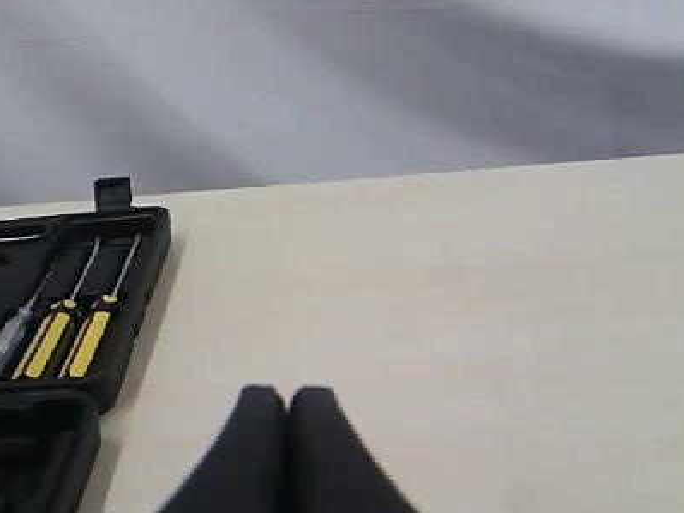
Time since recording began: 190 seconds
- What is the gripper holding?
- The gripper isn't holding anything.
- The spot at pixel x=110, y=232 is how far from the camera (inches)?
- Approx. 22.9 inches.
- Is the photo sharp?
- No, it looks somewhat soft and low in detail.
- What's the length of the vector from the spot at pixel x=285, y=338 to the toolbox near x=120, y=330 (inches)?
- Approx. 3.7 inches.
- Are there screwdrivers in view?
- Yes, there are screwdrivers in the black case on the left.
- How far is the toolbox near x=120, y=330 from me, looking through this camera (inches)?
- Approx. 18.2 inches.
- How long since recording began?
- 190 seconds
